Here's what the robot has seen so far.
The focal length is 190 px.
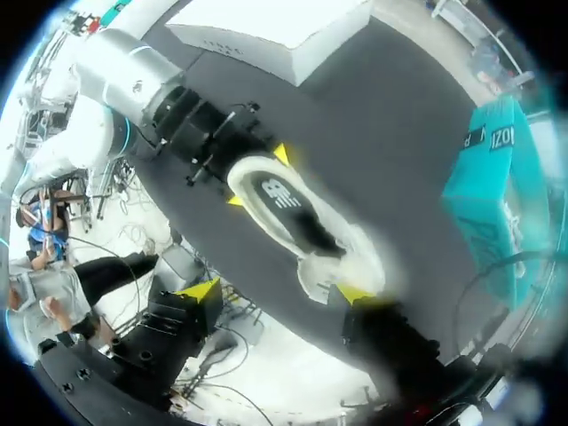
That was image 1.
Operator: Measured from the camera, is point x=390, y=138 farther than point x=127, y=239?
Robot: nope
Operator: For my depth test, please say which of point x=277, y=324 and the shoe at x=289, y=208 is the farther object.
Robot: point x=277, y=324
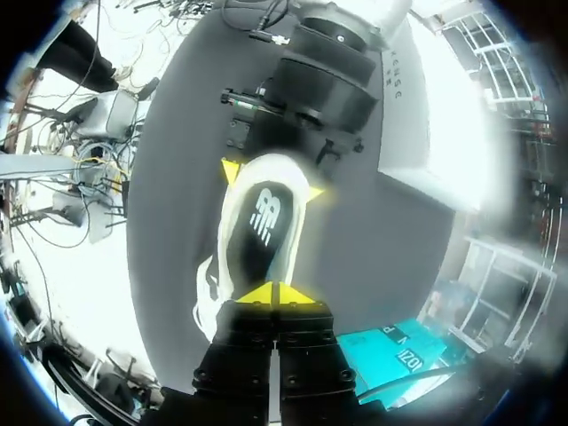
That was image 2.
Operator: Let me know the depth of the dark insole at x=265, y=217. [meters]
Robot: 0.207 m
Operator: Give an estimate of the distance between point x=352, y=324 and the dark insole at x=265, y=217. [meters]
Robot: 0.303 m
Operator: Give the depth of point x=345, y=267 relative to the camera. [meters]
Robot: 0.288 m
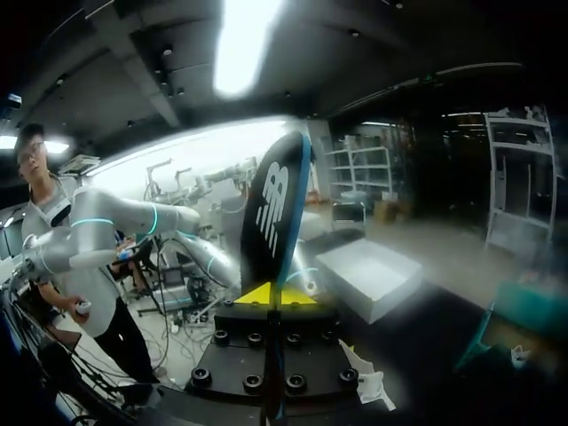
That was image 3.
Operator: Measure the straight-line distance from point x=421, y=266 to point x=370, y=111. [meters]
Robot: 4.875 m
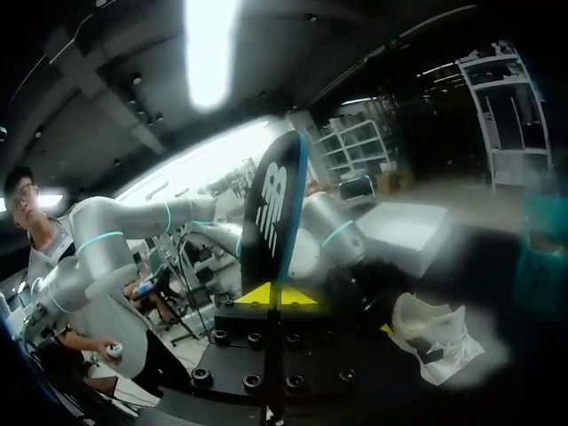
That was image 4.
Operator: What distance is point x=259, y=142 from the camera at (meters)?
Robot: 4.611 m
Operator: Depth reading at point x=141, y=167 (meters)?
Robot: 3.931 m
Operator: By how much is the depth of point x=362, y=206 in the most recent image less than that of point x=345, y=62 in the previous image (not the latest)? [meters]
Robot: 0.796 m
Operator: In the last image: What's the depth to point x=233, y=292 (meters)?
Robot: 2.226 m
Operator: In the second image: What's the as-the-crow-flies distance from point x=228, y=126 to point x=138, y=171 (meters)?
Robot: 0.146 m
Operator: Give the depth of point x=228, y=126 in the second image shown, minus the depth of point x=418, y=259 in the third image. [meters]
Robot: -1.557 m
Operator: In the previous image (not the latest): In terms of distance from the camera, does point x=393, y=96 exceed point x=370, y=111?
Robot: nope
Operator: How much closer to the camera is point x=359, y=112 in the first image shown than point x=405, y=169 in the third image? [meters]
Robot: 2.651 m
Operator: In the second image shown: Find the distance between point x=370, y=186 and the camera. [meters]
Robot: 0.270 m
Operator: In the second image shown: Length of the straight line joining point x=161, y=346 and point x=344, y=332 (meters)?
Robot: 0.386 m
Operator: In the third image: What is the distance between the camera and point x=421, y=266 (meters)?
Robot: 0.507 m
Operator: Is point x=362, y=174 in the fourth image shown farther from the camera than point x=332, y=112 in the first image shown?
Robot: yep
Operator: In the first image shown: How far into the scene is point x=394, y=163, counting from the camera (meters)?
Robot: 0.266 m
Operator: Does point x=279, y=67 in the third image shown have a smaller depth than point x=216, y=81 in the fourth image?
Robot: nope
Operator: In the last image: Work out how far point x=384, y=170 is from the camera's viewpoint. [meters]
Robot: 3.134 m
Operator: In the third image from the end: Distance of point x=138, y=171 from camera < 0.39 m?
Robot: yep
